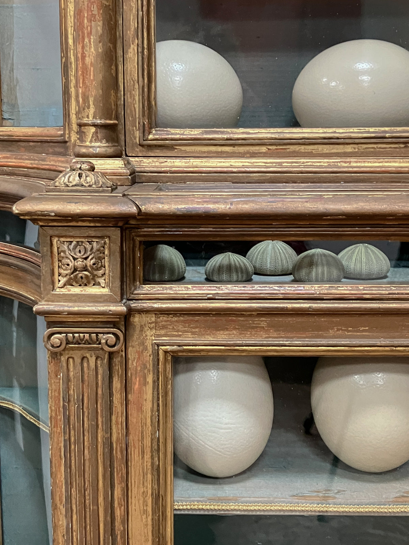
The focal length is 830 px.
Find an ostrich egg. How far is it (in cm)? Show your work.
Pixel: (221, 413)
Opposite edges: (217, 476), (225, 357)
Apparent size = sqrt((225 - 217)**2 + (476 - 357)**2) = 119 px
Actual size ~ 14.5 cm
Depth = focal length * actual size / apparent size = 830 * 14.5 / 119 = 101.1 cm
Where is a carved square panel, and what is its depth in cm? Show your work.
Pixel: (80, 264)
Opposite edges: (52, 257), (108, 271)
Apparent size = sqrt((108 - 52)**2 + (271 - 257)**2) = 58 px
Actual size ~ 6.5 cm
Depth = focal length * actual size / apparent size = 830 * 6.5 / 58 = 93.0 cm
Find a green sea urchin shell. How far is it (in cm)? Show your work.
Pixel: (364, 262)
Opposite edges: (338, 256), (390, 267)
Apparent size = sqrt((390 - 338)**2 + (267 - 256)**2) = 53 px
Actual size ~ 6.2 cm
Depth = focal length * actual size / apparent size = 830 * 6.2 / 53 = 97.1 cm
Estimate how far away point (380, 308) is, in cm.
95.3
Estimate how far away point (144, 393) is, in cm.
97.2
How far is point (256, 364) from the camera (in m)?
0.991
